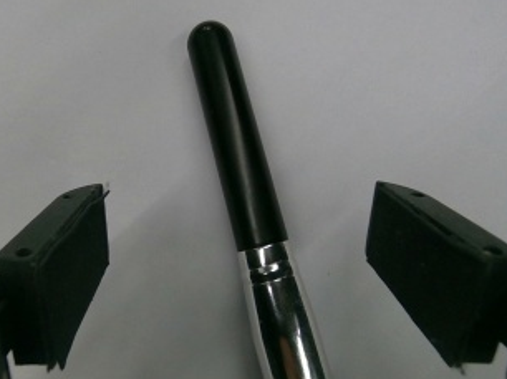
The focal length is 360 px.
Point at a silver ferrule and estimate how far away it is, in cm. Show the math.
Position in the image: (284, 328)
Endpoints: (252, 324), (308, 310)
Size in the image = sqrt((308 - 252)^2 + (324 - 310)^2) = 58 px
Real size: about 1.7 cm
Depth = focal length * real size / size in the image = 360 * 1.7 / 58 = 10.6 cm
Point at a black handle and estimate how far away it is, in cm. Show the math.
Position in the image: (241, 159)
Endpoints: (207, 22), (262, 243)
Size in the image = sqrt((262 - 207)^2 + (243 - 22)^2) = 228 px
Real size: about 6.9 cm
Depth = focal length * real size / size in the image = 360 * 6.9 / 228 = 10.9 cm
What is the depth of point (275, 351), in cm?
10.3
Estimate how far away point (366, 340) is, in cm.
11.7
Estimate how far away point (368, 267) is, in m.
0.121
